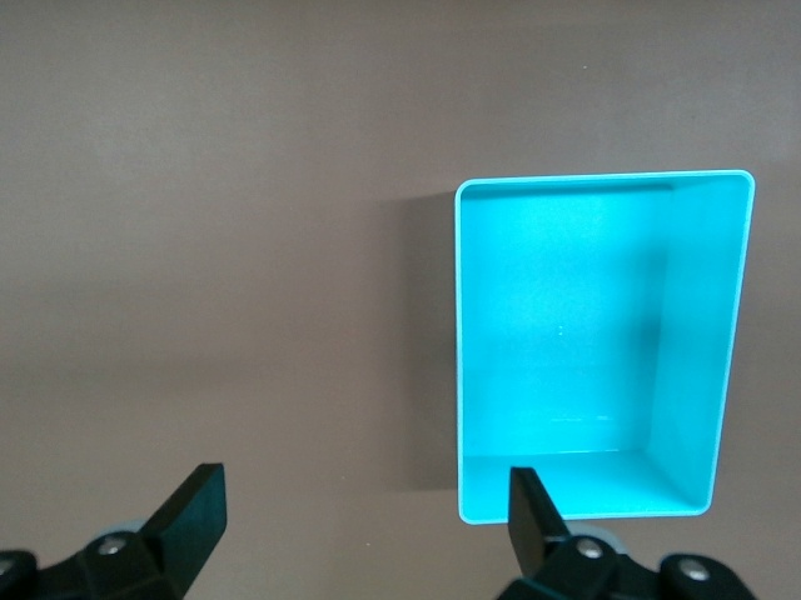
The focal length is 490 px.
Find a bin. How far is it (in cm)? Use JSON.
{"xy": [563, 325], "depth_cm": 51.6}
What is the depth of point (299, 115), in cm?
47.1
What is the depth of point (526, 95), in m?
0.467
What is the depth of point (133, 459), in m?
0.553
